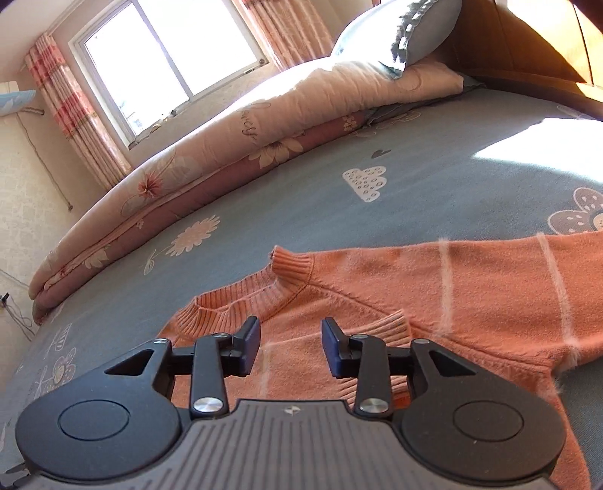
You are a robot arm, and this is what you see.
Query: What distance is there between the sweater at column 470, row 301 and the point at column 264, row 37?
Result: 217.6cm
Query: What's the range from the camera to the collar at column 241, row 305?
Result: 31.0cm
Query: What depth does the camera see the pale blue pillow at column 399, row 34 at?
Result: 48.5cm
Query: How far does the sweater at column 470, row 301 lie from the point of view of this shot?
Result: 18.6cm
